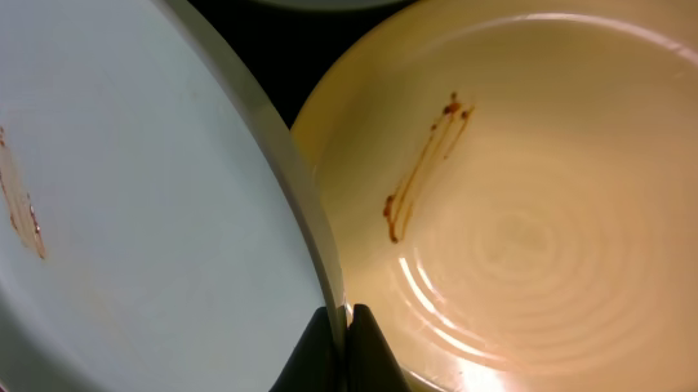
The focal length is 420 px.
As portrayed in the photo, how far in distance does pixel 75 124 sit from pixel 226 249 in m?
0.06

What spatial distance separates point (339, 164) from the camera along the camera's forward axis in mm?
157

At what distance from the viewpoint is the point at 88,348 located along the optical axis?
0.495 feet

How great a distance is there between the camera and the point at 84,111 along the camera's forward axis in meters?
0.11

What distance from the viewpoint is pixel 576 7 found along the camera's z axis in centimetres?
11.6

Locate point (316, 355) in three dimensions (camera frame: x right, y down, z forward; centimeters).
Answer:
(-0.5, 2.7, 7.0)

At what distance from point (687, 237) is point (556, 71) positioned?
70mm

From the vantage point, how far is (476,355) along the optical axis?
170 mm

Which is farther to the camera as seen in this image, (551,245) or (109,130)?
(551,245)

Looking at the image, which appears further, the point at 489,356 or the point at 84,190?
the point at 489,356

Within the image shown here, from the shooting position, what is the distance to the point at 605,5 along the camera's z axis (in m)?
0.11

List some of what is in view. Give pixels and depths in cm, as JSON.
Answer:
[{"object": "smudged mint plate", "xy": [121, 191], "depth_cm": 11.9}, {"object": "yellow plate", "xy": [547, 191], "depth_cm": 14.3}]

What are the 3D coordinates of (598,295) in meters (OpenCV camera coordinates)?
(0.088, 0.035, 0.150)

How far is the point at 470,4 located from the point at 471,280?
97mm

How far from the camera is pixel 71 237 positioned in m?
0.13

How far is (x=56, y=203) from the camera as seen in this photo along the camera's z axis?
13.1cm
